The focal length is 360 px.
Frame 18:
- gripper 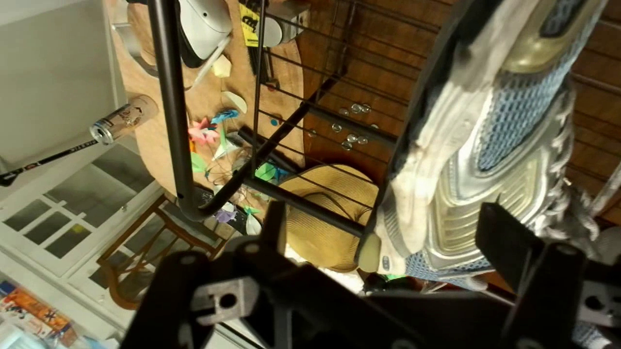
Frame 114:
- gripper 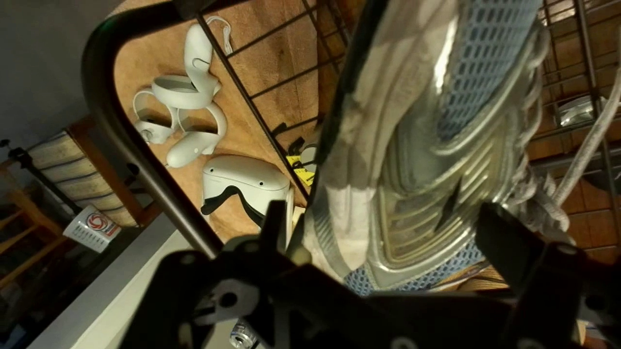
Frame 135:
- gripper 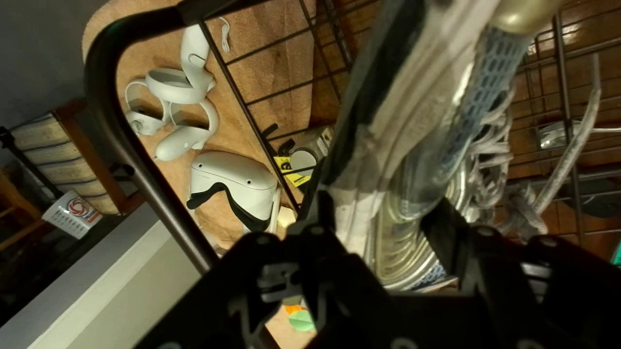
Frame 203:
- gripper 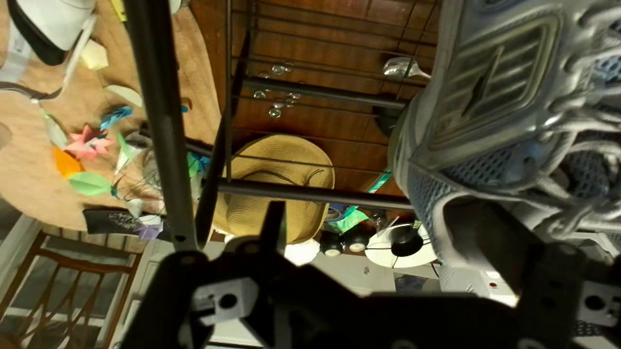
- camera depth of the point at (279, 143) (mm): 676
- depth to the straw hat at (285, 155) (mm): 685
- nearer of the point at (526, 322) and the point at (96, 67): point at (526, 322)
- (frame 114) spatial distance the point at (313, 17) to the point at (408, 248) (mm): 420
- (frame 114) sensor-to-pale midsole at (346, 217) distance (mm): 164
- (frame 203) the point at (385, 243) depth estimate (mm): 906
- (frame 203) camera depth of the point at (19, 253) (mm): 1580
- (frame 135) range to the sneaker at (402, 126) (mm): 130
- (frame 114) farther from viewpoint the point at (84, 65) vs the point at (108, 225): point at (108, 225)
